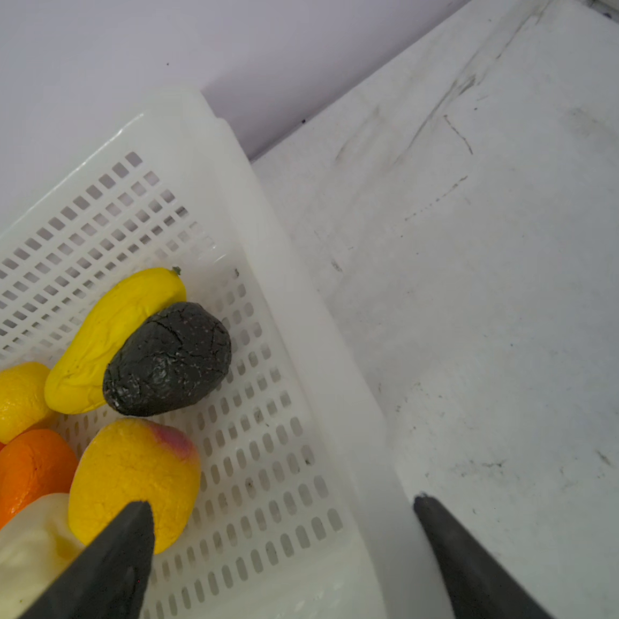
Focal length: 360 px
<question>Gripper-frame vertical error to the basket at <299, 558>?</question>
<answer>10.3 centimeters down</answer>
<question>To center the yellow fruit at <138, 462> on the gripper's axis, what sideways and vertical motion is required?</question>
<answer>6.7 centimeters to the left; 5.5 centimeters down</answer>
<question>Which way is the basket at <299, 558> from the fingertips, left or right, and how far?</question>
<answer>1.3 centimeters to the right</answer>
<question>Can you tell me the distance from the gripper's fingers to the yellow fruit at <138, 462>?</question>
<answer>10.9 centimeters</answer>
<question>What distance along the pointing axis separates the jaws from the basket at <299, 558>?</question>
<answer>5.0 centimeters</answer>
